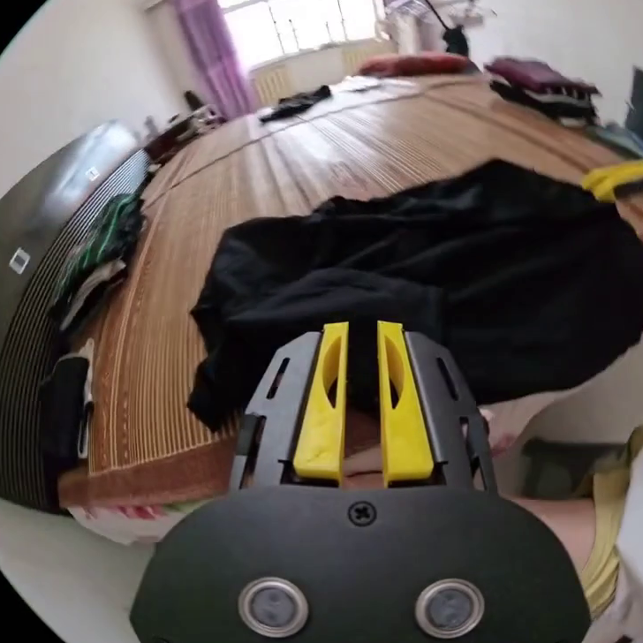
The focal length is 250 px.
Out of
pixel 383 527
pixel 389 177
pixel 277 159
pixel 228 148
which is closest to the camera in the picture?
pixel 383 527

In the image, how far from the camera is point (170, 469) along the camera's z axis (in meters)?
0.28

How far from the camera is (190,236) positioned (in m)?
0.59

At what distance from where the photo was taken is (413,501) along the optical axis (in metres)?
0.04

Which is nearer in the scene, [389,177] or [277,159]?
[389,177]

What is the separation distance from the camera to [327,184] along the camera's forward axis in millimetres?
519

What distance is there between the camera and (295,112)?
1.01 metres

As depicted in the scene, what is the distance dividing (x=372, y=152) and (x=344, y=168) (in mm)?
101

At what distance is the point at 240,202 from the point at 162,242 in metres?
0.27

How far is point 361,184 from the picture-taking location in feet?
1.59

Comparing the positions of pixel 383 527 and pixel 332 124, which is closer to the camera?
pixel 383 527

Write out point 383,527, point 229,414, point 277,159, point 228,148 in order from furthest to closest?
1. point 228,148
2. point 277,159
3. point 229,414
4. point 383,527

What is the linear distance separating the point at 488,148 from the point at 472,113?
322 mm

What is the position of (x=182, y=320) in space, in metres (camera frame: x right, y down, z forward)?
(-0.257, -0.003, 0.427)

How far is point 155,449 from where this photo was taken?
12.04 inches

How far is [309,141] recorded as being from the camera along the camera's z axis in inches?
27.66

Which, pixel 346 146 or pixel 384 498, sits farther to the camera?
pixel 346 146

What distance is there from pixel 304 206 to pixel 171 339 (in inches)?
14.40

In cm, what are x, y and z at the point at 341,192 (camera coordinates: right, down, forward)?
(3.5, -27.3, 48.6)

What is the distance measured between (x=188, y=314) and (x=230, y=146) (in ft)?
3.24

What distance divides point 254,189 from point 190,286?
324 millimetres

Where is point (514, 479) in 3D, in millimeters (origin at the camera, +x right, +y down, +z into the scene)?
(594, 513, 537)

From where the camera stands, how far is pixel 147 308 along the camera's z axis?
0.49 m
